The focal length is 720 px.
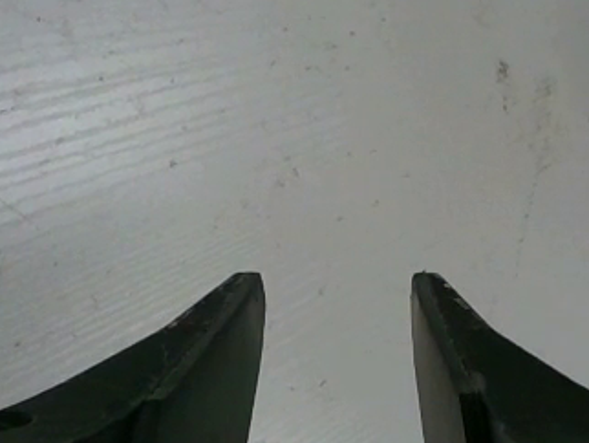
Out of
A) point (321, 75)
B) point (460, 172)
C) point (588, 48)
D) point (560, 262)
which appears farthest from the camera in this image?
point (588, 48)

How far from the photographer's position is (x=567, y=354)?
12.09 inches

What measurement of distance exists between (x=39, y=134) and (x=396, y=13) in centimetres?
15.0

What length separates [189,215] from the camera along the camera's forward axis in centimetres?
21.6

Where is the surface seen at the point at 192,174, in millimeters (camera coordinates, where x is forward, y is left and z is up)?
(219, 30, 14)

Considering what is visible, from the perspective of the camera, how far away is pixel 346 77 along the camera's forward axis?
0.854ft

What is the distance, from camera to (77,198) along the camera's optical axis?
19.8cm

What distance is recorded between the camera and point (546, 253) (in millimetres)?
309

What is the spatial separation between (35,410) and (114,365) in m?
0.016

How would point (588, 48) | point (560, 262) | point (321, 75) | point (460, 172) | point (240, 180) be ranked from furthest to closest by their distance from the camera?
1. point (588, 48)
2. point (560, 262)
3. point (460, 172)
4. point (321, 75)
5. point (240, 180)

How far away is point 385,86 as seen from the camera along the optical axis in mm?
271

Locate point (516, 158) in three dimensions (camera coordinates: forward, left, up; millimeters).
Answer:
(310, -99, 28)

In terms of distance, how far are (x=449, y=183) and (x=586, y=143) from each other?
106 mm

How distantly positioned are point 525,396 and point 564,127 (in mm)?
284

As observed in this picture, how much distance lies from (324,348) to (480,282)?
82 millimetres

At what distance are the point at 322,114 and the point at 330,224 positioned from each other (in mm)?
39

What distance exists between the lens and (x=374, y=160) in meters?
0.261

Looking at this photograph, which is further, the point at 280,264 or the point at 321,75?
the point at 321,75

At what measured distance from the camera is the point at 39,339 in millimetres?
187

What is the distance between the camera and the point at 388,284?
0.255 meters

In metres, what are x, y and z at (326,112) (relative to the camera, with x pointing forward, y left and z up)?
(0.252, -0.012, 0.039)

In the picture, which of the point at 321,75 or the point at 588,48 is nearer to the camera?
the point at 321,75

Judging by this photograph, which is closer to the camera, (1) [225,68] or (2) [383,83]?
(1) [225,68]
